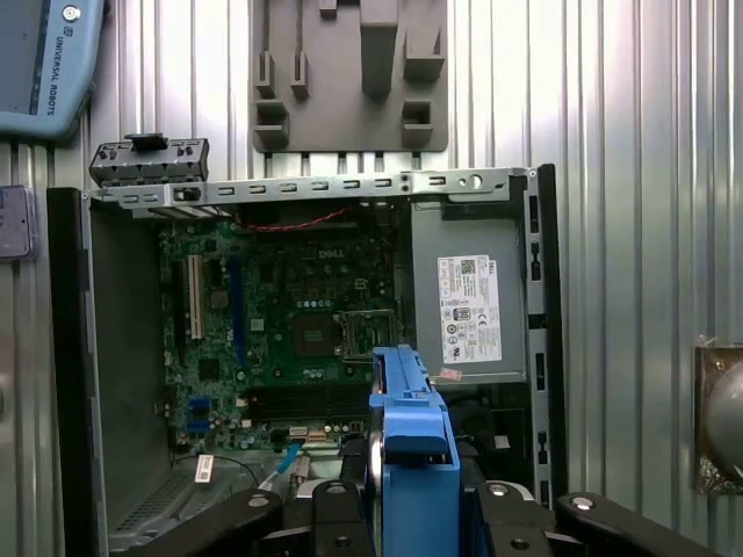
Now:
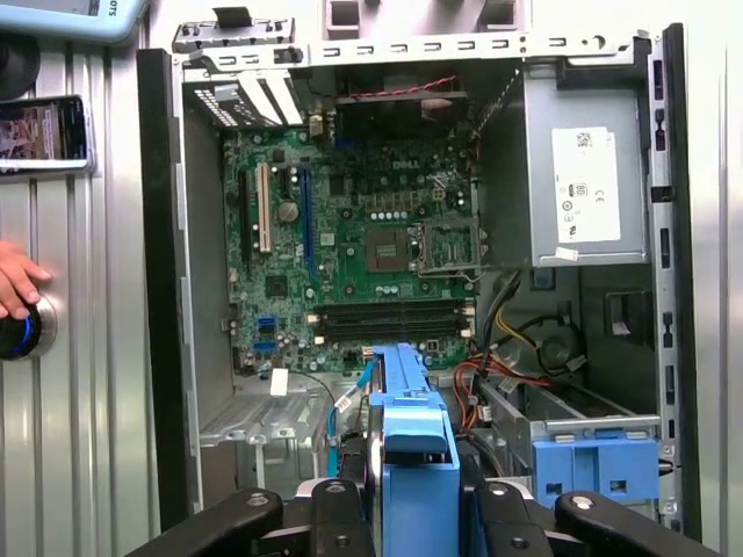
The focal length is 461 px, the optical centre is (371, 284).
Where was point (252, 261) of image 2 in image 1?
[186, 346]
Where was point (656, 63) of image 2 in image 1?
[532, 198]
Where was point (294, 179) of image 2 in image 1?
[223, 269]
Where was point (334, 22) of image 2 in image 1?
[261, 120]
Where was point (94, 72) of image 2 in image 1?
[38, 162]
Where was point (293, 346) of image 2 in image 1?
[224, 426]
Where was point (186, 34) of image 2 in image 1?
[103, 157]
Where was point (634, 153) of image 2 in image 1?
[514, 280]
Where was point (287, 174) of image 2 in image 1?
[218, 264]
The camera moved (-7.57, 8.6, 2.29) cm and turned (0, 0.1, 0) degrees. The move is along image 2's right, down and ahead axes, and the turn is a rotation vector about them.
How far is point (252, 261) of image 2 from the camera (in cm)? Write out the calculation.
Match in image 1: (186, 346)
Lens distortion: small
With the camera's turn undone = (186, 346) rotated by (0, -0.1, 0) degrees = (185, 346)
Shift in y = 346 − 261 = 85 px
Pixels from centre = 346 − 284 = 62 px
Depth = (focal length × move down − pixels from centre × move ahead) / shift = (461 × 8.6 − 62 × 2.29) / 85 = (3964.6 − 141.98) / 85 = 3822.62 / 85 = 45.0 cm
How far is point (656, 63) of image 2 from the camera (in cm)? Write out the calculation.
Match in image 1: (532, 198)
Lens distortion: small
With the camera's turn undone = (532, 198) rotated by (0, -0.1, 0) degrees = (531, 198)
Shift in y = 198 − 63 = 135 px
Pixels from centre = 198 − 284 = -86 px
Depth = (focal length × move down − pixels from centre × move ahead) / shift = (461 × 8.6 − (-86) × 2.29) / 135 = (3964.6 − (-196.94)) / 135 = 4161.54 / 135 = 30.8 cm
